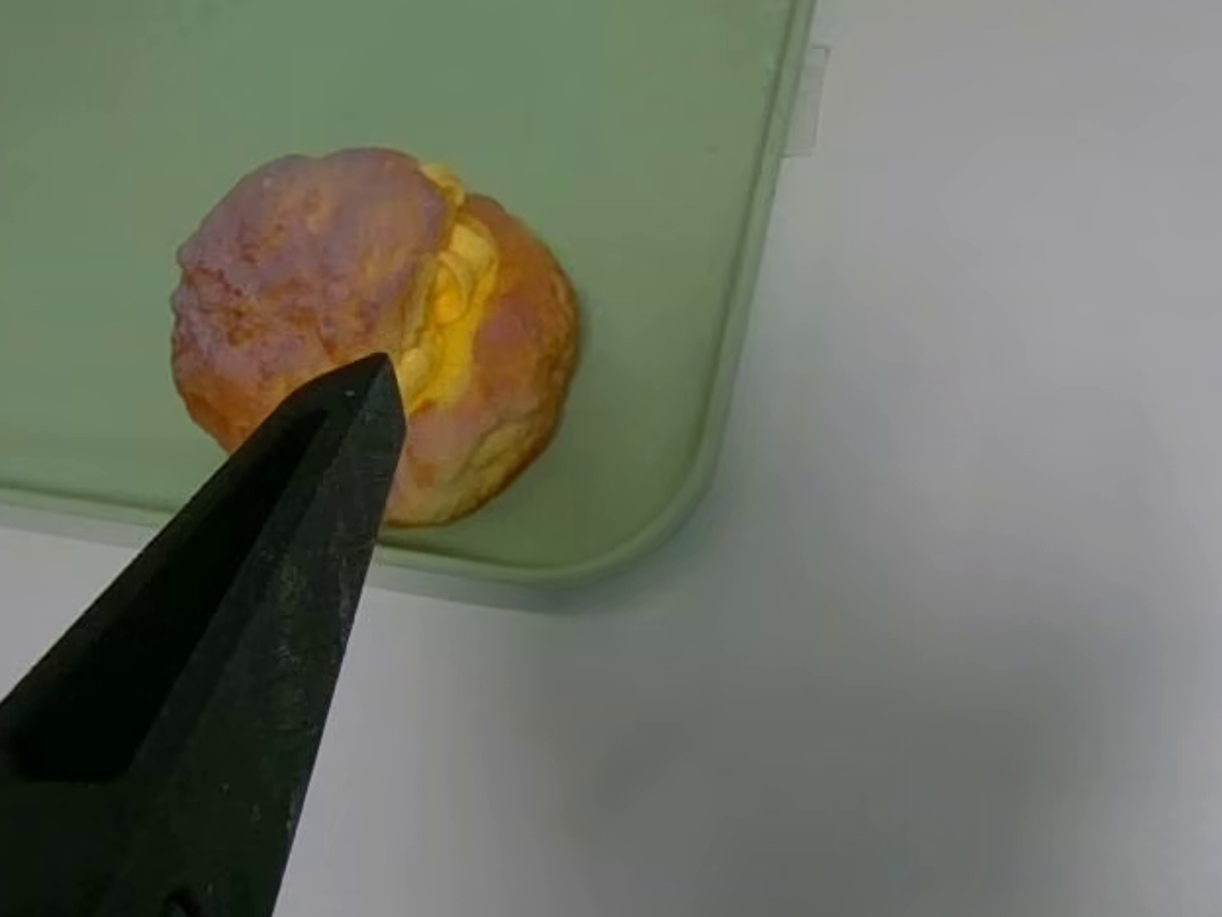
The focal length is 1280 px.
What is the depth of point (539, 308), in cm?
24.8
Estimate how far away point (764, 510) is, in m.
0.260
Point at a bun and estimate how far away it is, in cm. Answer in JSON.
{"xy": [347, 261], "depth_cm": 22.8}
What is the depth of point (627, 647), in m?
0.255
